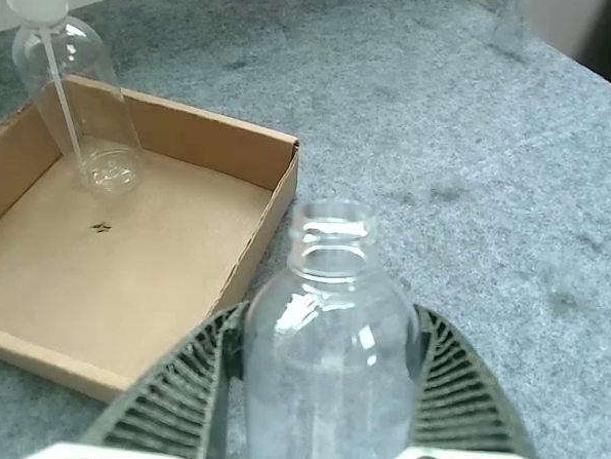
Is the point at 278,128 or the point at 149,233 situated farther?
the point at 278,128

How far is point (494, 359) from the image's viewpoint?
0.742ft

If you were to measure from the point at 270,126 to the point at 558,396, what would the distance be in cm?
23.3

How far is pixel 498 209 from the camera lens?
0.284m

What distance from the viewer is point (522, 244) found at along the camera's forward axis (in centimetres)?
26.8

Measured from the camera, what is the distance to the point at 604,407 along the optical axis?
0.703 ft

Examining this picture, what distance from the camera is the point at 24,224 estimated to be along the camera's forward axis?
0.263 meters

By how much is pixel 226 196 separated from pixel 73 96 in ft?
0.311

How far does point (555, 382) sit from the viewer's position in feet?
0.724

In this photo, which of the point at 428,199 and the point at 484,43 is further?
the point at 484,43

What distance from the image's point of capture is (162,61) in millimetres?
362

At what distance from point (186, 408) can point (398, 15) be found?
1.355 feet

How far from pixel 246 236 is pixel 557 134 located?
0.768ft

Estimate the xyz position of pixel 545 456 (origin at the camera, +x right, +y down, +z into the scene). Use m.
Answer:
(0.105, 0.099, 0.201)

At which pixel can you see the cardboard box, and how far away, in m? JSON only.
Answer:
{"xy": [271, 146], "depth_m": 0.260}

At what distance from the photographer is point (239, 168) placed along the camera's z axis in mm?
282

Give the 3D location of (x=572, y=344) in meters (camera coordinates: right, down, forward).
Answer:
(0.135, 0.058, 0.232)

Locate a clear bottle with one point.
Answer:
[325,362]

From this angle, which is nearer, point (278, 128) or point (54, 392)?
point (54, 392)
